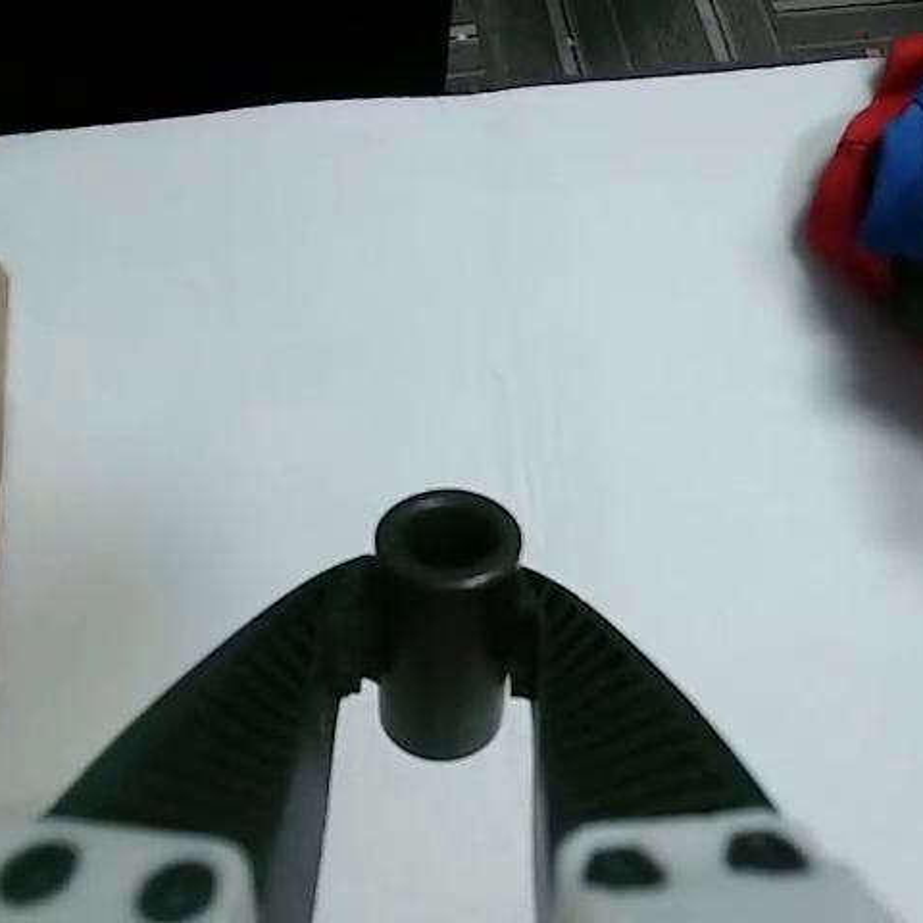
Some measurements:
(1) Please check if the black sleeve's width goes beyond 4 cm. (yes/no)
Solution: No.
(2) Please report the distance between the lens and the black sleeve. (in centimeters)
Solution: 11.4
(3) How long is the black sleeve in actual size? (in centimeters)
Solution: 3.8
